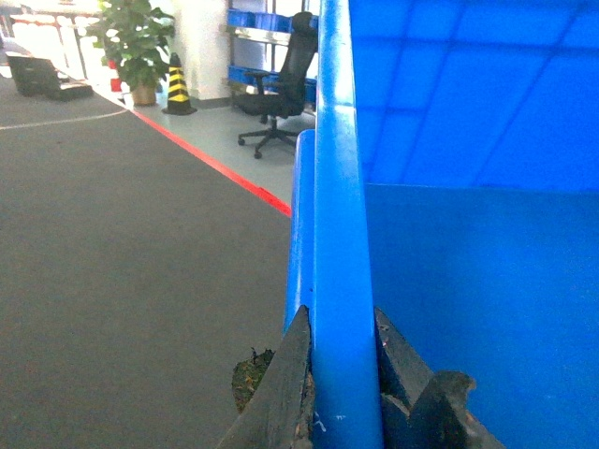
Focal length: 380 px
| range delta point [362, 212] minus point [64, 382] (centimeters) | -28 |
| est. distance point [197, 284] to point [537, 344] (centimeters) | 43 |
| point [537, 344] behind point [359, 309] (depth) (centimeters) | 16 |
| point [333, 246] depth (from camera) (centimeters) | 10 |
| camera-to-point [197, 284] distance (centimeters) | 54 |
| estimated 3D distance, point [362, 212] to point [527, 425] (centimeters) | 20 |
